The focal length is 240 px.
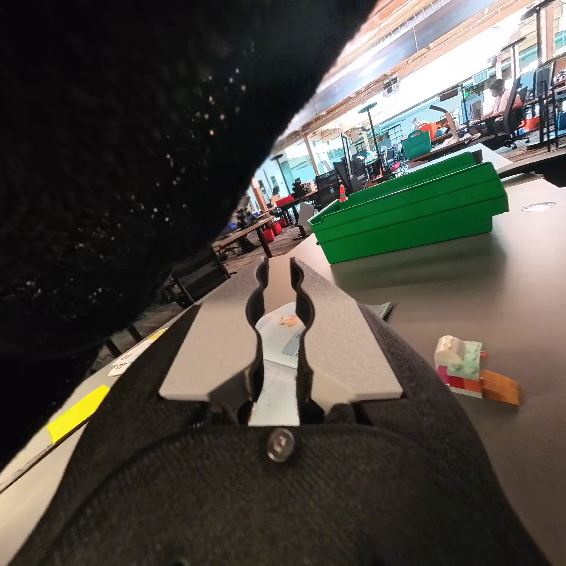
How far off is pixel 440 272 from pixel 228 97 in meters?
0.332

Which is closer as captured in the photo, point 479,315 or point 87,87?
point 87,87

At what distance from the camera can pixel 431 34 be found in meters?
4.353

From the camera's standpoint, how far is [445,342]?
160 millimetres

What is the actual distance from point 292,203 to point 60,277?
15.898ft

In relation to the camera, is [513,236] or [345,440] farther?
[513,236]

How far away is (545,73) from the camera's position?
311.6cm

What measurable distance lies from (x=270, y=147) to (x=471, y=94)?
555.5 cm

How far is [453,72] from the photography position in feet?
16.020

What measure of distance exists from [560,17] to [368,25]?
3.070 m

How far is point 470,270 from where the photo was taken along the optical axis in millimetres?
287

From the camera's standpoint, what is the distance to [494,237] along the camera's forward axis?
1.112 ft

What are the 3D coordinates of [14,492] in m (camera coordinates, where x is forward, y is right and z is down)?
(0.247, -0.279, 0.218)

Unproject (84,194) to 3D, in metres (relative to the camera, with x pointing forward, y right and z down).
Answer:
(0.060, -0.050, -0.022)

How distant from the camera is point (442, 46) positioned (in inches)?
190.72

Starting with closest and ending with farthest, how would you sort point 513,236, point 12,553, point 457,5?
point 12,553 → point 513,236 → point 457,5

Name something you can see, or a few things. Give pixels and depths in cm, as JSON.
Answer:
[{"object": "black knitted sleeve", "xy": [116, 159], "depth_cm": 6.0}, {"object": "instruction sheet", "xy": [280, 339], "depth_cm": 29.0}, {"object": "small lego build", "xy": [468, 370], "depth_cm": 14.6}]

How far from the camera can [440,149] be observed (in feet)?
10.069
